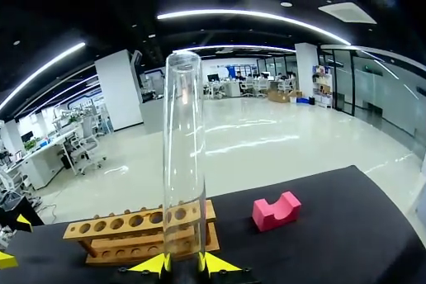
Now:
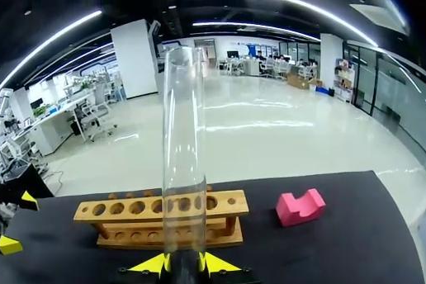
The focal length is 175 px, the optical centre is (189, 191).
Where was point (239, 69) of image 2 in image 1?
[220, 92]
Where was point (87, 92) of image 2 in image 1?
[75, 126]
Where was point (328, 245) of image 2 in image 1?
[310, 243]
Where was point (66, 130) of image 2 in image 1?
[57, 163]
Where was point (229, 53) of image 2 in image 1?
[209, 77]
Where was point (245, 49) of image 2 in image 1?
[225, 71]
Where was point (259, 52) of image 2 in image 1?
[239, 72]
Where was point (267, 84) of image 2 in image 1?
[249, 103]
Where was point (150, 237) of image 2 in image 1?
[133, 253]
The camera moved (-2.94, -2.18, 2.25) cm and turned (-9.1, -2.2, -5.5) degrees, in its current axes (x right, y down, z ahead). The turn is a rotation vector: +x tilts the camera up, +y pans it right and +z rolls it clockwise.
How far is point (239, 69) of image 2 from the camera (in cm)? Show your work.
Match in image 1: (220, 92)
Lens distortion: too large to triangulate
Depth ≈ 486.8 cm
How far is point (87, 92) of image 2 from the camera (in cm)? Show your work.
Match in image 1: (75, 126)
Lens distortion: too large to triangulate
Depth ≈ 297.4 cm
